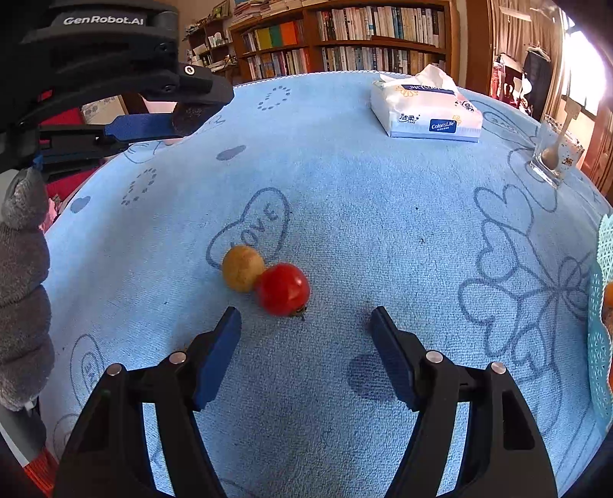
is the red cherry tomato at [284, 289] thinner than 6 cm across
yes
Need depth of the red cherry tomato at [284, 289] from the camera. Use cm.
11.7
